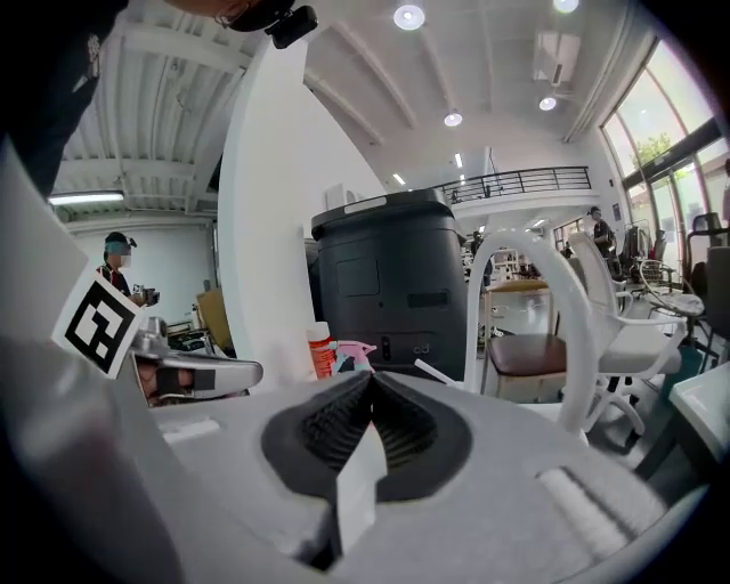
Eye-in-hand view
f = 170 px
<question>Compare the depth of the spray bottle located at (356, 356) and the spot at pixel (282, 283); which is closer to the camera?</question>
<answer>The spray bottle located at (356, 356)</answer>
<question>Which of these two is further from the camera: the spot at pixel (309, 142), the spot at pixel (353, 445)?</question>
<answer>The spot at pixel (309, 142)</answer>
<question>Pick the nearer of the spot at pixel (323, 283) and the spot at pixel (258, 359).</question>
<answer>The spot at pixel (258, 359)</answer>
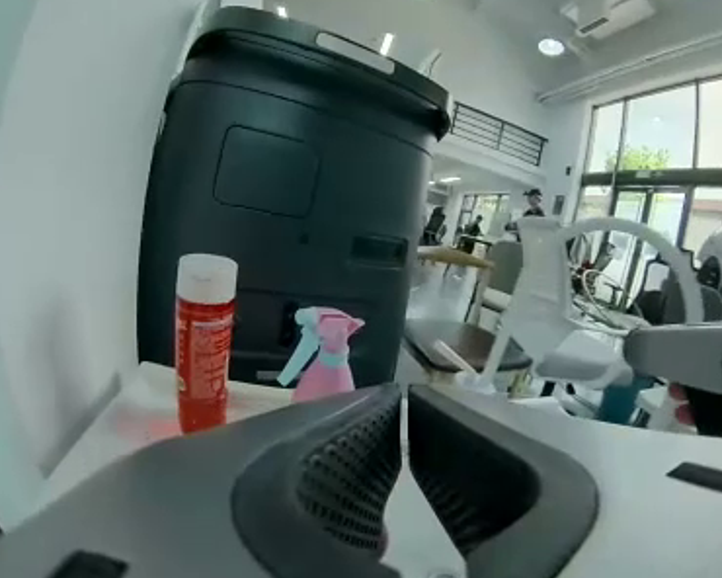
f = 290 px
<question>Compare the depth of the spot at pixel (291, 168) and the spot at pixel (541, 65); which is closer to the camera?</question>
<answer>The spot at pixel (291, 168)</answer>
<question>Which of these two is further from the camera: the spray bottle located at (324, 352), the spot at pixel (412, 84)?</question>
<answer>The spot at pixel (412, 84)</answer>
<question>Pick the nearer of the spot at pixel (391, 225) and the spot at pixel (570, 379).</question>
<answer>The spot at pixel (391, 225)</answer>
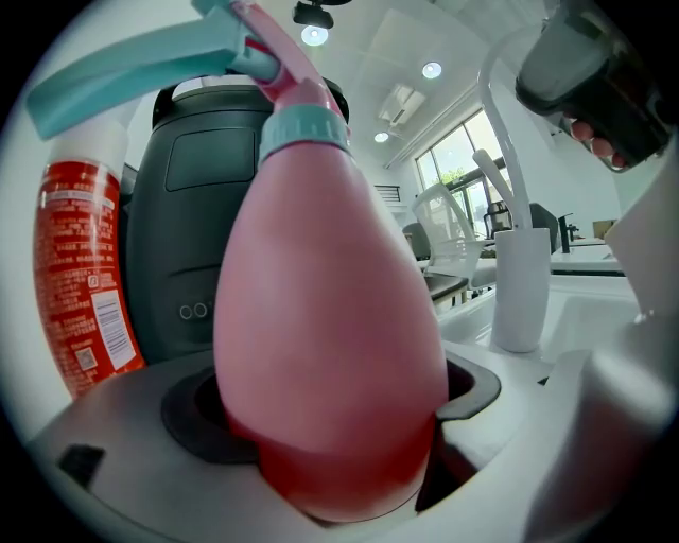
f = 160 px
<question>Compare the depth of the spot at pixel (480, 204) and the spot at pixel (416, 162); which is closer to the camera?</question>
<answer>The spot at pixel (480, 204)</answer>
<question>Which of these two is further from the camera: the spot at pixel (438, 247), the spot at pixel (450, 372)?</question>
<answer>The spot at pixel (438, 247)</answer>
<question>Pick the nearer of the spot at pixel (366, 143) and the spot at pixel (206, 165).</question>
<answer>The spot at pixel (206, 165)</answer>
